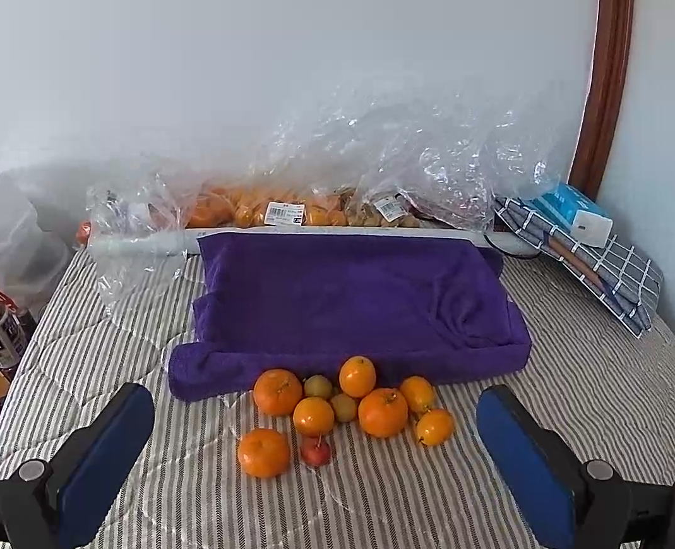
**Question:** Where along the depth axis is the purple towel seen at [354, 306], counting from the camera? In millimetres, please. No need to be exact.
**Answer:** The camera is 440 mm from the purple towel seen at [354, 306].

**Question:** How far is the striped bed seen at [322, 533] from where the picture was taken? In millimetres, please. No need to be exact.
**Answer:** Its depth is about 238 mm.

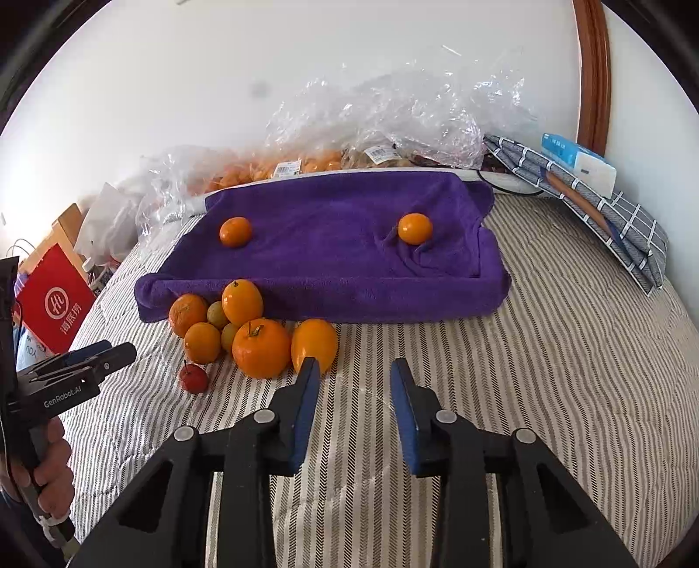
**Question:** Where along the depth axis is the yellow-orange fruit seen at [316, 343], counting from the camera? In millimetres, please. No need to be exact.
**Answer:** The camera is 169 mm from the yellow-orange fruit seen at [316, 343].

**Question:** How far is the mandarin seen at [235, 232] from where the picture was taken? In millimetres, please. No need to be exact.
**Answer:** Its depth is about 284 mm.

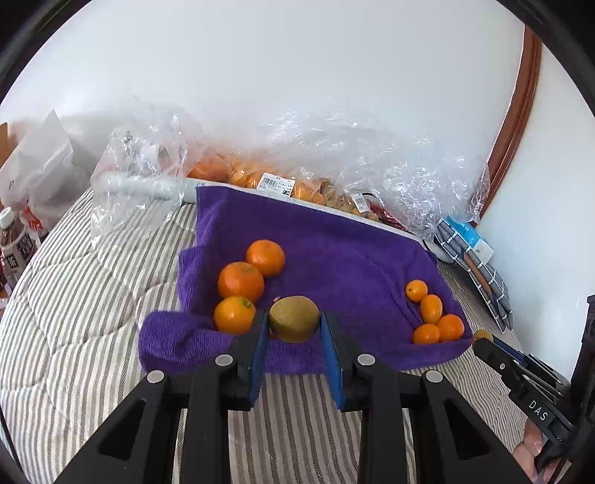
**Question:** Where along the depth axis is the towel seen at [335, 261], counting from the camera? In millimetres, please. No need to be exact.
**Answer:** The camera is 290 mm from the towel seen at [335, 261].

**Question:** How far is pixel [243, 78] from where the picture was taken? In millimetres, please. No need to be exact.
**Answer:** Its depth is about 310 mm.

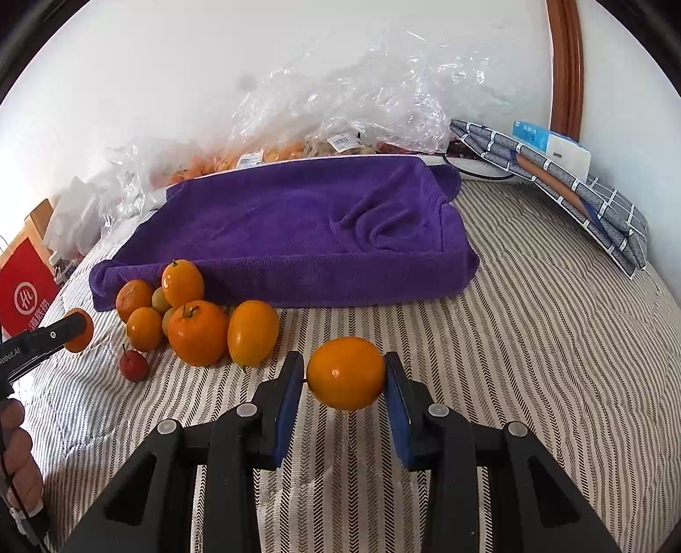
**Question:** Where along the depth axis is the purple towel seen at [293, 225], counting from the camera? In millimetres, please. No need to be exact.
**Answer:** The camera is 257 mm from the purple towel seen at [293, 225].

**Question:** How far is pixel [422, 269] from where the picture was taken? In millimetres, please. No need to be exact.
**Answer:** Its depth is about 160 mm.

